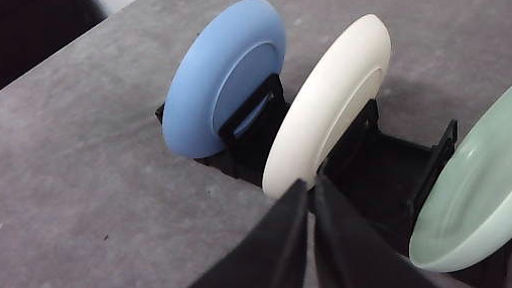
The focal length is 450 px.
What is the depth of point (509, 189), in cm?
27.2
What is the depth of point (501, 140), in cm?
42.4
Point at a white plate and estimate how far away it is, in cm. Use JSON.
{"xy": [331, 104], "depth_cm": 36.1}
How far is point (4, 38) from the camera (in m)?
1.594
